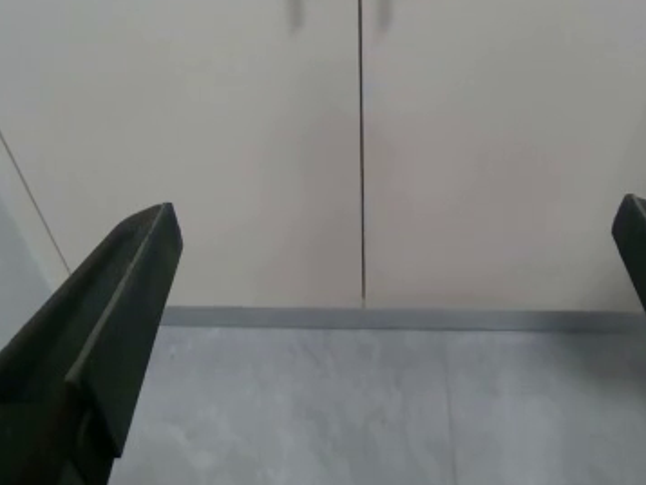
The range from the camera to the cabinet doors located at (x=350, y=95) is 0.56 metres.
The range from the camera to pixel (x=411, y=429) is 0.79 metres.
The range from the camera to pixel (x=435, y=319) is 0.88 metres.
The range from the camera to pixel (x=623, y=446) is 0.75 metres.
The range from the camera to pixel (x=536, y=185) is 0.63 metres.
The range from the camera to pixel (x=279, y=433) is 0.80 metres.
